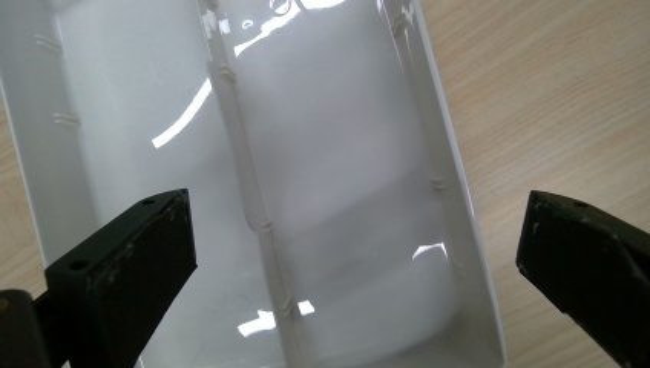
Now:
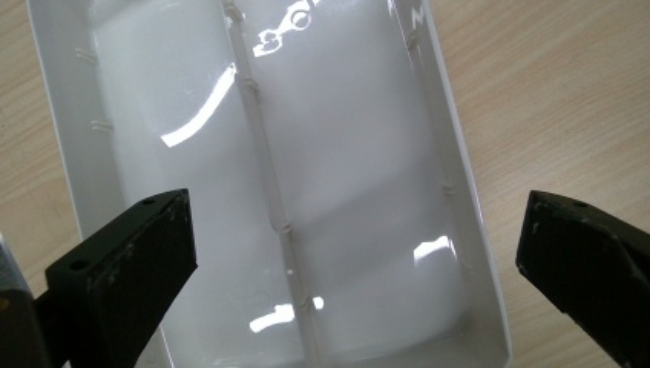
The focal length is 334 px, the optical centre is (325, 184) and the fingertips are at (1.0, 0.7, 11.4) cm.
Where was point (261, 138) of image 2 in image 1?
[240, 134]
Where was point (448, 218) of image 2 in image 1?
[438, 216]
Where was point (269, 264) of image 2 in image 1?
[248, 267]
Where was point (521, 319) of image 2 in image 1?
[516, 320]
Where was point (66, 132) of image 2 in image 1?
[23, 127]
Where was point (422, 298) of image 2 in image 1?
[412, 301]
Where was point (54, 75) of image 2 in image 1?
[9, 64]
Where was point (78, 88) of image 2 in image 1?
[38, 77]
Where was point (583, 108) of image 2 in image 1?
[576, 97]
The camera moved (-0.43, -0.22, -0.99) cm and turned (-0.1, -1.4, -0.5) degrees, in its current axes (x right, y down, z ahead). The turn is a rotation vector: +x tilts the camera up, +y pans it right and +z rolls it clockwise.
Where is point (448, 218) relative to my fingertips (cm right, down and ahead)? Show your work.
Match in image 1: (438, 216)
Lens distortion: small
Corrected for the turn = (438, 216) rotated by (0.1, 1.4, 0.5) degrees = (447, 217)
Parallax in x = 447 − 448 = -1 px, too small to triangulate
Depth by eye ≈ 16.4 cm
Right of the camera = (x − centre x) × depth / focal length = (448 − 325) × 16.4 / 334 = 6.0 cm
Down from the camera = (y − centre y) × depth / focal length = (218 − 184) × 16.4 / 334 = 1.7 cm
From the fingertips = (right, down, depth) − fingertips = (6.0, 1.7, 16.4) − (1.0, 0.7, 11.4) = (5.0, 1.0, 5.0) cm
Would closing now pinch that exact spot? no
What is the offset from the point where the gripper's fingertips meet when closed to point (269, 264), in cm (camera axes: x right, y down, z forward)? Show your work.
Match in image 1: (248, 267)
Lens distortion: small
Corrected for the turn = (248, 267) rotated by (0.1, 1.4, 0.5) degrees = (256, 265)
Parallax in x = 256 − 269 = -13 px
Pixels from centre = 256 − 325 = -69 px
Depth = (focal length × move right − pixels from centre × move ahead) / parallax = (334 × (-0.43) − (-69) × (-0.99)) / (-13) = (-143.62 − 68.31) / (-13) = -211.93 / (-13) = 16.3 cm
Right of the camera = (x − centre x) × depth / focal length = (269 − 325) × 16.3 / 334 = -2.7 cm
Down from the camera = (y − centre y) × depth / focal length = (264 − 184) × 16.3 / 334 = 3.9 cm
From the fingertips = (right, down, depth) − fingertips = (-2.7, 3.9, 16.3) − (1.0, 0.7, 11.4) = (-3.7, 3.2, 4.9) cm
Would closing now pinch that exact spot? no
